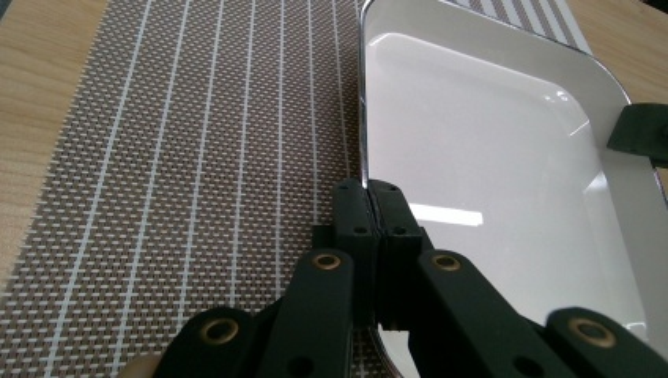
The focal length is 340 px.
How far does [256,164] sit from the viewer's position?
115mm

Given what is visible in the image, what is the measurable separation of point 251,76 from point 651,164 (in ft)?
0.634

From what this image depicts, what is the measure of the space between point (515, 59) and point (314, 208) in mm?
147

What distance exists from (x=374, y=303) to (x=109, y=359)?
0.209 ft

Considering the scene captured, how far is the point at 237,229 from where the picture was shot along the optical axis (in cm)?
10.4

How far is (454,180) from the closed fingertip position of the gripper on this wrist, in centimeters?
5.2

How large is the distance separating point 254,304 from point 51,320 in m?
0.047

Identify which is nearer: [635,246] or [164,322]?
[164,322]

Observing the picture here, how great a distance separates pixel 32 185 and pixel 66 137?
0.016 metres

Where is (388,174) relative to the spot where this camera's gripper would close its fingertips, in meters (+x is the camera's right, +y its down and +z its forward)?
(0.011, -0.013, 0.014)

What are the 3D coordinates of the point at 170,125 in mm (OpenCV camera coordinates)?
(-53, -21, 110)

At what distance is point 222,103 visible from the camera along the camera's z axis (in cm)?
12.0

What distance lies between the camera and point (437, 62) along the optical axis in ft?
0.564

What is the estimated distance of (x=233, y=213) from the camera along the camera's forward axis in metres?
0.105

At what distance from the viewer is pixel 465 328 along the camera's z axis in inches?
2.15

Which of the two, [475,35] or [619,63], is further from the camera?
[619,63]

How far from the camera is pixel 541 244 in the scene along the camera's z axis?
0.153 metres

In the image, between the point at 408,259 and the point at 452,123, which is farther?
the point at 452,123

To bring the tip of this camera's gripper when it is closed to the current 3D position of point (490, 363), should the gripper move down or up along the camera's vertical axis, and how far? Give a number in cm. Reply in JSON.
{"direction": "down", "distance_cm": 1.7}

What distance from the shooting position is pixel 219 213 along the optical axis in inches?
4.08

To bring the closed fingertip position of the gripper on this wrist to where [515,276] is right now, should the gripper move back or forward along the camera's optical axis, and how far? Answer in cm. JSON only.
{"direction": "forward", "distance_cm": 2.1}

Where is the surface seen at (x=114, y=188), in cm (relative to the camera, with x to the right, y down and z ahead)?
(-6.2, 0.0, 9.6)

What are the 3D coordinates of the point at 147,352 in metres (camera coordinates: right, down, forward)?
(-0.046, 0.040, 0.083)

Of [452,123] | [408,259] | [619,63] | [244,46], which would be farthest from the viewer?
[619,63]

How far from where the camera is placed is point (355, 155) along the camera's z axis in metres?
0.132

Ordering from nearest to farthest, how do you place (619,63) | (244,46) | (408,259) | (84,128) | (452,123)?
(408,259) → (84,128) → (244,46) → (452,123) → (619,63)

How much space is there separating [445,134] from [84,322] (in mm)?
144
